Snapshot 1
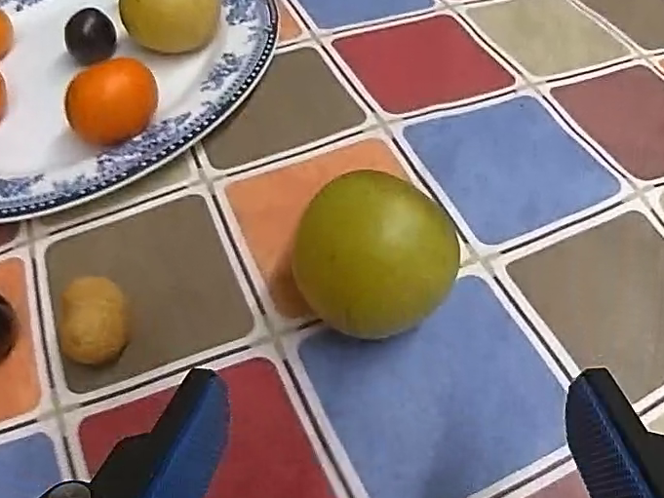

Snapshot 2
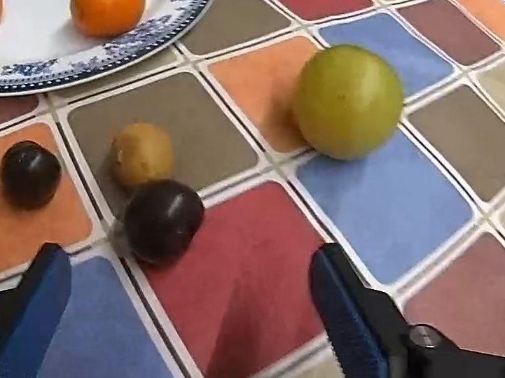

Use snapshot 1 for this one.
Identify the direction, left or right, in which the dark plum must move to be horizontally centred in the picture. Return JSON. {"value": "right"}
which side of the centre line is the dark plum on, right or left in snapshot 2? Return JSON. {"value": "left"}
